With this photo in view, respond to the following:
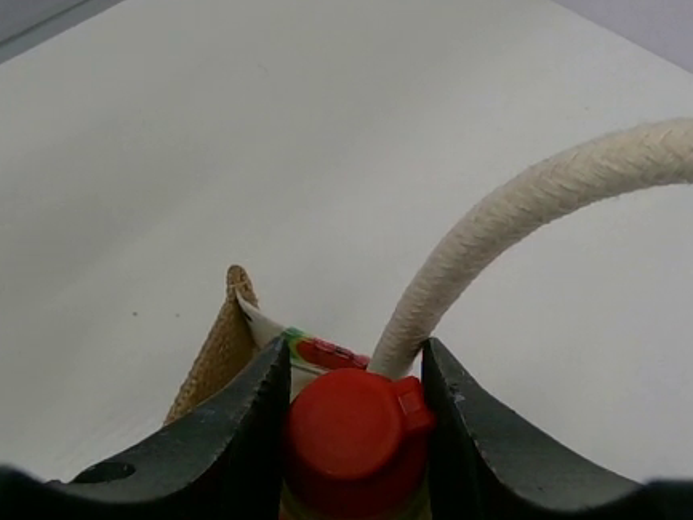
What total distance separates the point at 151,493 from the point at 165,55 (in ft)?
1.556

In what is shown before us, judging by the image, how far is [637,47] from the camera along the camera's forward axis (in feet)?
1.588

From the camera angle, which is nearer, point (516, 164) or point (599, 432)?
point (599, 432)

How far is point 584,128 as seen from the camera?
1.429 ft

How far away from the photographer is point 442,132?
1.431ft

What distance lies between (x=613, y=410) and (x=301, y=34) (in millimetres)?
359

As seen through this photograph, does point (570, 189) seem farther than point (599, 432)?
No

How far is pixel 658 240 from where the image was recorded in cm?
38.1

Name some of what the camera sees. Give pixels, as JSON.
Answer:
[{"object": "cream rope handle", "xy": [629, 181]}]

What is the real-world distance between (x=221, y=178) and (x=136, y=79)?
12.3cm

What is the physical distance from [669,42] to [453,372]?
0.453 meters

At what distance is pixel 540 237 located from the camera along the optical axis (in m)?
0.384

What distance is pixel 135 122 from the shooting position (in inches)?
17.59

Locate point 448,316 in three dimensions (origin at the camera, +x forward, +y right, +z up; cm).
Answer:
(35.5, 5.8, -3.2)

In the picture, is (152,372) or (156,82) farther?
(156,82)

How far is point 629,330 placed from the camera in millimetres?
347

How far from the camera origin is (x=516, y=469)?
75 mm

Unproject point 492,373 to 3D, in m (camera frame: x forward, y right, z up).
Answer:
(0.334, 0.079, -0.061)
